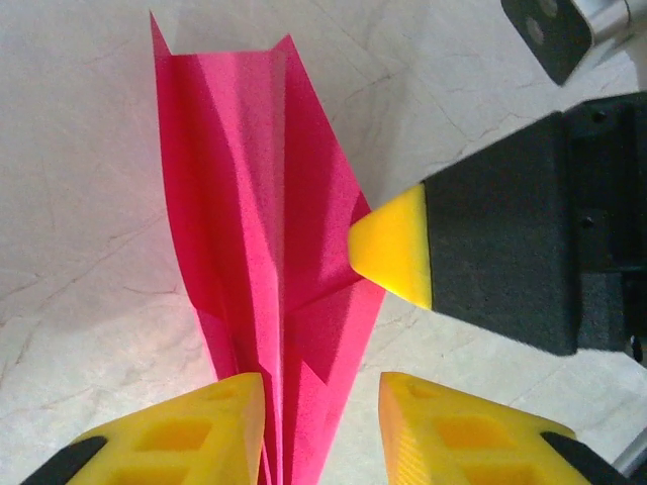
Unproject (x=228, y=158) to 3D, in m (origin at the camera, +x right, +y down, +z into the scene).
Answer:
(-0.031, -0.030, 0.140)

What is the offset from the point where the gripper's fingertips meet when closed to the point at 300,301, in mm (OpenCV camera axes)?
(-7, -14, 54)

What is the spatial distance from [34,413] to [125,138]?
0.302ft

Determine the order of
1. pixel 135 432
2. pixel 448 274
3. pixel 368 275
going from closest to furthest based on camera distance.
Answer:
1. pixel 135 432
2. pixel 448 274
3. pixel 368 275

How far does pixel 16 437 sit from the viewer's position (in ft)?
0.396

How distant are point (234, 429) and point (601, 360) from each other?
0.946 ft

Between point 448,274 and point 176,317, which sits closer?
point 448,274

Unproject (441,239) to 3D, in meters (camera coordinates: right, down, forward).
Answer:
(0.033, -0.001, 0.105)

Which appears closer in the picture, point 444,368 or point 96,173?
point 96,173

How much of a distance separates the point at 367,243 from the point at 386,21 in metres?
0.115

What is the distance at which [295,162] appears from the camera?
0.154 meters

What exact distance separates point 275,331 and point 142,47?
107mm

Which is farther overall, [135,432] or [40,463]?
[40,463]

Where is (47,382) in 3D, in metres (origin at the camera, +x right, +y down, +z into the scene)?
(-0.085, 0.044, 0.124)

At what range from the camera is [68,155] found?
0.125 metres

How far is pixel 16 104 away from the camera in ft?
0.390

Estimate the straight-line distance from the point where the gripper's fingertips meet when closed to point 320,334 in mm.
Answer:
54

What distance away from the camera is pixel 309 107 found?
0.158 meters

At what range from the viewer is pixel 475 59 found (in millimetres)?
205

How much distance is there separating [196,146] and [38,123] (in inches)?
1.86

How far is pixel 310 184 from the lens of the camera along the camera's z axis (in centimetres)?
15.4

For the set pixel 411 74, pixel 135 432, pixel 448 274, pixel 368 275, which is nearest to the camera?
pixel 135 432

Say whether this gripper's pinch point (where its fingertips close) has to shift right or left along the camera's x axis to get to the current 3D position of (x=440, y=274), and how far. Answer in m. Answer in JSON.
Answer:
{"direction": "right", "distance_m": 0.032}

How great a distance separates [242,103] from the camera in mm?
139

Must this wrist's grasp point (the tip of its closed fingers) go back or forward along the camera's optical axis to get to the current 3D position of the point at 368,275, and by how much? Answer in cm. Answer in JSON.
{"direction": "forward", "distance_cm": 3.5}

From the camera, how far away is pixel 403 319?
0.614 ft

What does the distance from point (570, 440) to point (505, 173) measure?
2.36 inches
